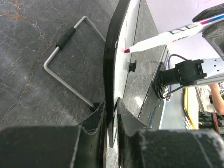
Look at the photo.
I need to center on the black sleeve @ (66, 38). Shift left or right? left
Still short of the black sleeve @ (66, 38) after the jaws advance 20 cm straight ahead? nope
